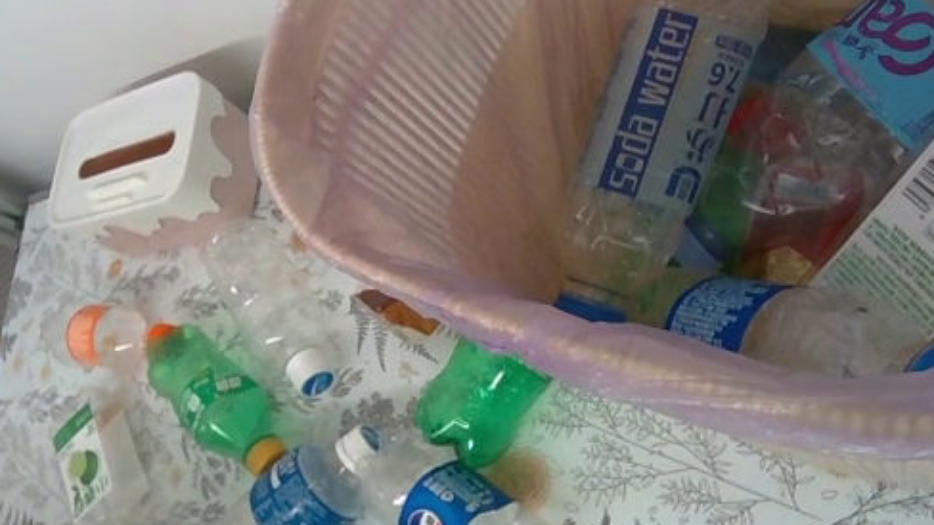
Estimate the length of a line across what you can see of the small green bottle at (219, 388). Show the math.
True size ≈ 6.0 cm
Edges: (184, 424), (240, 368)
Apparent size = √((240 - 184)² + (424 - 368)²) = 79 px
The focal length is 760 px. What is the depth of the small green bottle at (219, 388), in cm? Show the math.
Distance = focal length × true size / apparent size = 760 × 6.0 / 79 = 57.7 cm
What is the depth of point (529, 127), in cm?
34.0
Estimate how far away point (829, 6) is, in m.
0.349
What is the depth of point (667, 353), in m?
0.146
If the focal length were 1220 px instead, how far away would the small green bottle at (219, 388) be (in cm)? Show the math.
Distance = focal length × true size / apparent size = 1220 × 6.0 / 79 = 92.7 cm
